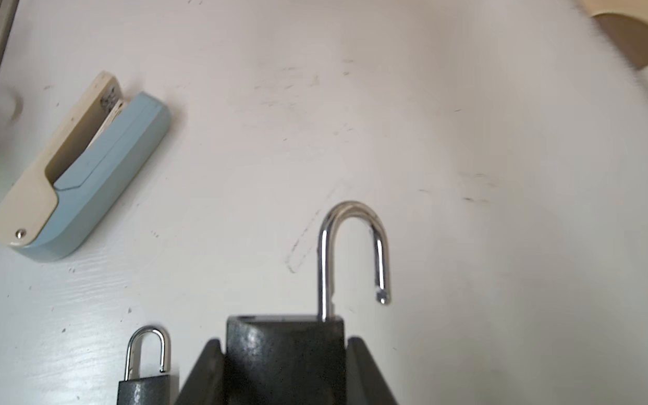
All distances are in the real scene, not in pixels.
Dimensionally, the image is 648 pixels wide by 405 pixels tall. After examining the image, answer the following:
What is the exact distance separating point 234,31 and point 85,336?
0.309m

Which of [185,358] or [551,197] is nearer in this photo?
[185,358]

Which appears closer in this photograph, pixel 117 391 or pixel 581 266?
pixel 117 391

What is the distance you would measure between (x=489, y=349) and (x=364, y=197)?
138mm

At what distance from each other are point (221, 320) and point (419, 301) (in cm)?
15.2

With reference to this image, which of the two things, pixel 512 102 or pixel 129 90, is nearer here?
pixel 129 90

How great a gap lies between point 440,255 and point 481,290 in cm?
3.8

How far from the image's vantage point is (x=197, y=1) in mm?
385

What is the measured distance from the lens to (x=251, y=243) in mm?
286

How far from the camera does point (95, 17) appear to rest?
0.351 meters

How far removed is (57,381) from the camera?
229 millimetres

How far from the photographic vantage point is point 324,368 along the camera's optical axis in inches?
3.72

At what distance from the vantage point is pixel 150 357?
0.245 m

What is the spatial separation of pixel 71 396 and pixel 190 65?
0.282 meters

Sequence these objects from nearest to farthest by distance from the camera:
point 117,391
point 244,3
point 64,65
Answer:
1. point 117,391
2. point 64,65
3. point 244,3

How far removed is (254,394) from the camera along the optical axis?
3.60 inches

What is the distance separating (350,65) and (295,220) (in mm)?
184

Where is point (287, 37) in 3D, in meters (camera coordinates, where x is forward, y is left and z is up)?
(0.383, 0.042, 0.178)

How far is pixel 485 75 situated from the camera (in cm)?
40.7

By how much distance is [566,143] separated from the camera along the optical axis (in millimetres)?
384

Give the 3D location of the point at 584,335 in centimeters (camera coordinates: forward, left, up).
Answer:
(30.6, -19.6, -9.3)

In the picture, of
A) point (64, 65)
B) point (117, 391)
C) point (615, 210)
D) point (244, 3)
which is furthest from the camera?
point (244, 3)

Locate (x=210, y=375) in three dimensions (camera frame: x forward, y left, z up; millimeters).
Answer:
(81, 26, -36)
